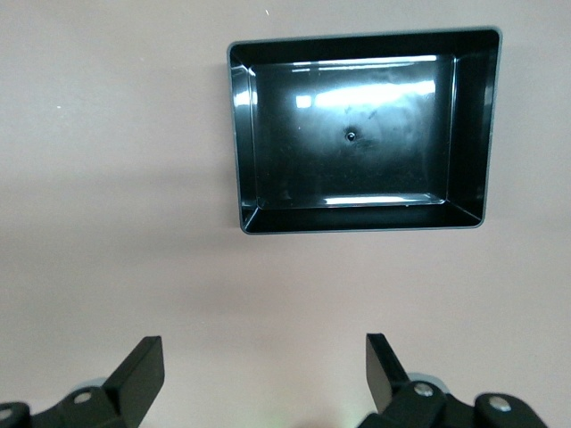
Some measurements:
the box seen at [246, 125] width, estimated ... 33.5 cm
